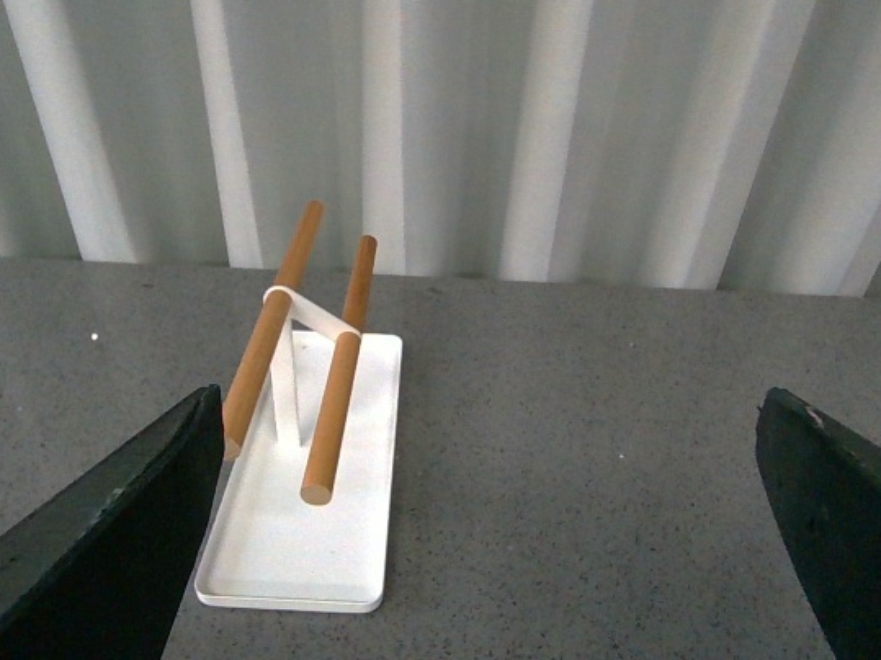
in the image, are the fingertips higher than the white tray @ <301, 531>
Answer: Yes.
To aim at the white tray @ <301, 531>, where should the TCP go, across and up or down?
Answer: Needs 8.6 centimetres left and 27.6 centimetres down to point at the white tray @ <301, 531>.
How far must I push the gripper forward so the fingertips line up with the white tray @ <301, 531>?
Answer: 19.8 centimetres from the fingertips.
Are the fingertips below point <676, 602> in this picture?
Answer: No.
